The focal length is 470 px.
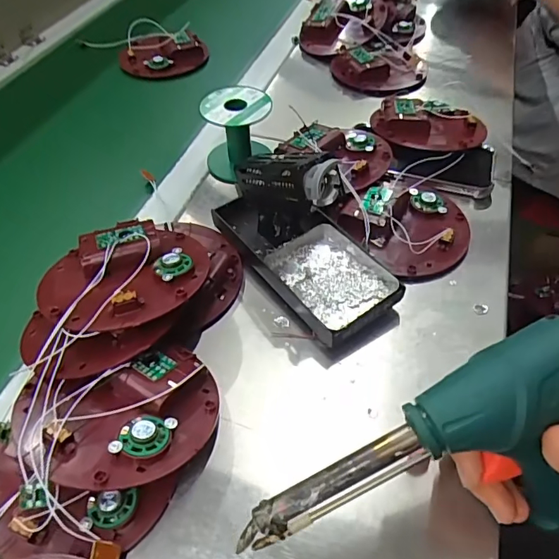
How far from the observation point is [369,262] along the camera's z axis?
1.254 feet

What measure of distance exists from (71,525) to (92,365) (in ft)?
0.30

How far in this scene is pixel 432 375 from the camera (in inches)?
13.33

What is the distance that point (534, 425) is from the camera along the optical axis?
0.20m

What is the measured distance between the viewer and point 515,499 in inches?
9.86

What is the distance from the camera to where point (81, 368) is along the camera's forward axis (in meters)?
0.31

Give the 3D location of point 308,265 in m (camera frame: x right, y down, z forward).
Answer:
(0.024, -0.011, 0.392)

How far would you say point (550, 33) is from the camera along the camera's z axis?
0.73 m

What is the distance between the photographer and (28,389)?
0.30 metres

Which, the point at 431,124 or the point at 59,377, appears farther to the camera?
the point at 431,124

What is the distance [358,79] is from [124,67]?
32.2 centimetres

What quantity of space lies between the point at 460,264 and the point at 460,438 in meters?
0.22

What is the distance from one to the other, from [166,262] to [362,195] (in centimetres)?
19.4

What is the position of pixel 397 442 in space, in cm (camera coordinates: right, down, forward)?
(5.4, 7.4, 21.5)

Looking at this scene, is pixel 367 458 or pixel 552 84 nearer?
pixel 367 458

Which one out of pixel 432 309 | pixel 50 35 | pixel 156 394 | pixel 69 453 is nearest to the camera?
pixel 69 453

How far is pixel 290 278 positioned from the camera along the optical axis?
38.1cm

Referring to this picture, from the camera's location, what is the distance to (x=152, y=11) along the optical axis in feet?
3.30

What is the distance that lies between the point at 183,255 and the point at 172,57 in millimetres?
410

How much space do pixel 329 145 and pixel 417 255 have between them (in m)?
0.15

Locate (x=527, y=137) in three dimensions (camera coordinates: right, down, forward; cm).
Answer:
(39.8, -22.7, 75.6)

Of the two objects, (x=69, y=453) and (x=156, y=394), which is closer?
(x=69, y=453)

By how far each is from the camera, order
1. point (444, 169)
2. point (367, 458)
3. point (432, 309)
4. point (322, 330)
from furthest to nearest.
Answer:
1. point (444, 169)
2. point (432, 309)
3. point (322, 330)
4. point (367, 458)
